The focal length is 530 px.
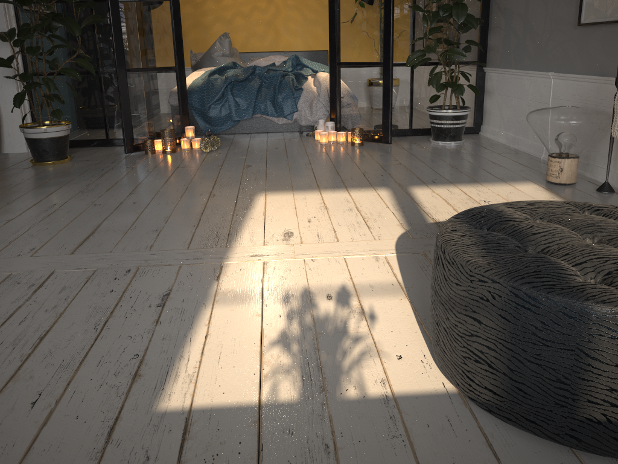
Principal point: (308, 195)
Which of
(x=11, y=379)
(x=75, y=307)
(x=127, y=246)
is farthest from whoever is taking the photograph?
(x=127, y=246)

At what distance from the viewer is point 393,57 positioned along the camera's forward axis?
4696mm

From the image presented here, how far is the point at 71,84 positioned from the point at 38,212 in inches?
85.0

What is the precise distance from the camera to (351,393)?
126 cm

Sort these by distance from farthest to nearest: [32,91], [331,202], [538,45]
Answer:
[32,91] > [538,45] > [331,202]

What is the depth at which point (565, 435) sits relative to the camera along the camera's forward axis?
104 cm

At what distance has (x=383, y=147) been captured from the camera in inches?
171

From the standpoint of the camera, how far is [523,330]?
1.04 m

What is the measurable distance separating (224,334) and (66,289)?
0.69m

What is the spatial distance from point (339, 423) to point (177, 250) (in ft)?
4.03

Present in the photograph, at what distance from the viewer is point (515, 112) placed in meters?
4.23

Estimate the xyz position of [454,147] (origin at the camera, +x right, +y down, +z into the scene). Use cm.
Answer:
(116, -38, 428)

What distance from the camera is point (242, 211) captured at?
2.72 meters

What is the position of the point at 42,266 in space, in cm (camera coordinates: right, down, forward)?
(-103, 27, 207)

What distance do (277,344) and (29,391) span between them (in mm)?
620

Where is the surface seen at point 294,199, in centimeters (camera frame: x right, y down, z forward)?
(-8, 2, 291)

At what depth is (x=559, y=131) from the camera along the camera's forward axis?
288cm

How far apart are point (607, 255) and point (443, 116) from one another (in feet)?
10.9

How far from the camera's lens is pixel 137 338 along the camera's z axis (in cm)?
153

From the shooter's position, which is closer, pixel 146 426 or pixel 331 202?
pixel 146 426

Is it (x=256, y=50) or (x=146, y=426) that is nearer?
(x=146, y=426)

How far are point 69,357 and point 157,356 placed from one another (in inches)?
9.3

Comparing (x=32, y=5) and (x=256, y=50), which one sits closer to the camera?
(x=32, y=5)
